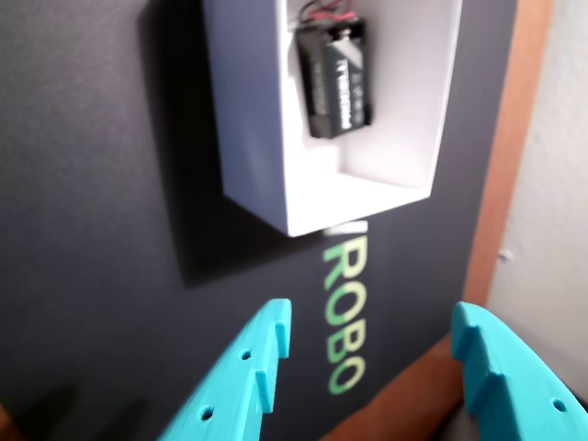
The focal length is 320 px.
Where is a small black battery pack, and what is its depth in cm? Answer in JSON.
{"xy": [344, 103], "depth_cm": 23.9}
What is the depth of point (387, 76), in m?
0.239
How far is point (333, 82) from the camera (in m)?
0.228
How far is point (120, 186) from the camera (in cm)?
19.4
